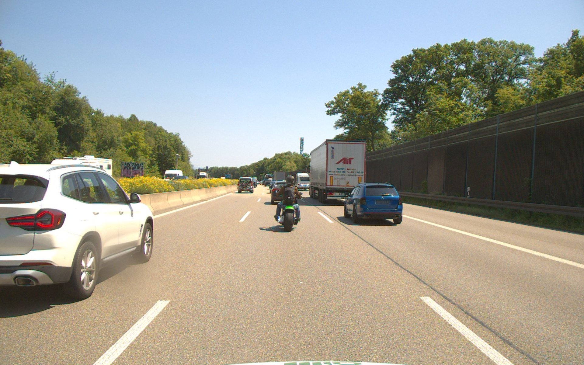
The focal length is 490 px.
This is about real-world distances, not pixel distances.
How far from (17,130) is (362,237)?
59739 millimetres

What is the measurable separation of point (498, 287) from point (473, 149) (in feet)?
79.3

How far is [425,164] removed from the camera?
39440mm

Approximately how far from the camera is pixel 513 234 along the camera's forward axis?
1490cm

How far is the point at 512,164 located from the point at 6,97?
67.5 meters

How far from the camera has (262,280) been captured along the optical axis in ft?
24.8

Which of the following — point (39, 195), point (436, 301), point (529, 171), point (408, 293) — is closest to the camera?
point (39, 195)

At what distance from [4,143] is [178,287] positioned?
209 feet

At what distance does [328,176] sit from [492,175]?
967 centimetres

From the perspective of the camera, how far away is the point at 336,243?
1210 centimetres

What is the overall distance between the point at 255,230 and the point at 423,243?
5.27 meters

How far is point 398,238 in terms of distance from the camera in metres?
13.6

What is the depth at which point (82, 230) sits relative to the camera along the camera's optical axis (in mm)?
6087

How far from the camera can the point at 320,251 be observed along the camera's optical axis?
1090cm

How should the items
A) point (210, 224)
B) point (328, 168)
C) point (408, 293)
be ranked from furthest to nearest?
point (328, 168) → point (210, 224) → point (408, 293)

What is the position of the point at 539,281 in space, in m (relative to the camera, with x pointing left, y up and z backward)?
(-3.78, -1.52, -7.67)

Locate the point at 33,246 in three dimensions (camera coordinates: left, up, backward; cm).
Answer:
(264, -64, -493)

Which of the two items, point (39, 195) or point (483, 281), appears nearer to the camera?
point (39, 195)

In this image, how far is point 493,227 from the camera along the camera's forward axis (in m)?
17.3

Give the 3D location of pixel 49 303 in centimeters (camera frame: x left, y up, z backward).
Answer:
(258, -123, -511)

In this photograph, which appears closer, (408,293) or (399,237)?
(408,293)

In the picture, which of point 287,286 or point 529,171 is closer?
point 287,286

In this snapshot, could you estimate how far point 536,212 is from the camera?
20699 millimetres
